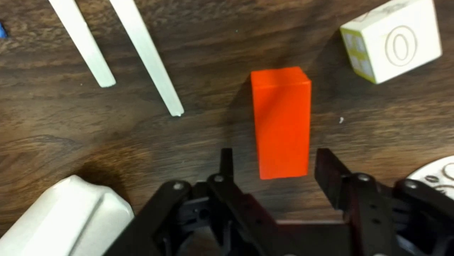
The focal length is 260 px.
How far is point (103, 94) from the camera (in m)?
0.166
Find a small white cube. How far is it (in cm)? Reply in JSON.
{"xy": [401, 46], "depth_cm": 12.0}
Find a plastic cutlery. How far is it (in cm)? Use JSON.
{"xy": [151, 60], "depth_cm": 15.2}
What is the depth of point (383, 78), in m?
0.126
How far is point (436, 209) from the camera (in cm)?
10.1
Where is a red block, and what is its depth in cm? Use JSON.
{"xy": [284, 128], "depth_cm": 13.6}
